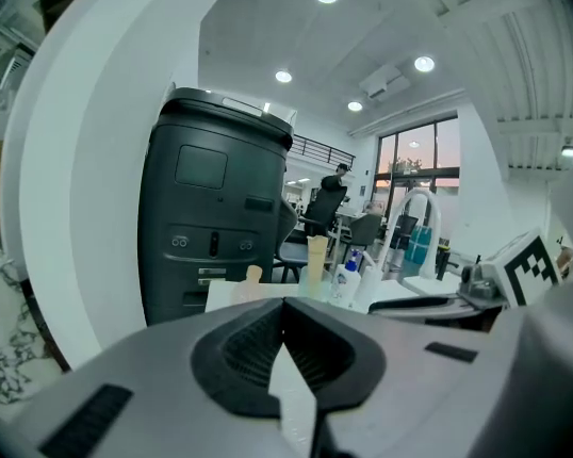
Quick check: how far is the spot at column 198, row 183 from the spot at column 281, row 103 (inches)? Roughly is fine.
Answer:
Around 253 inches.
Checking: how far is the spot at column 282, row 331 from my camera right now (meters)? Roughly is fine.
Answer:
0.10 meters, roughly.
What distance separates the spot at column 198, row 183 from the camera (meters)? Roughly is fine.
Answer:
Approximately 0.46 meters.
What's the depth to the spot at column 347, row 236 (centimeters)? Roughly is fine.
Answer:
I'd estimate 223 centimeters.
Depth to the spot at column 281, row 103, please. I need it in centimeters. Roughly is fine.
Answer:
The depth is 503 centimeters.
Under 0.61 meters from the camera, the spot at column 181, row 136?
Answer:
yes
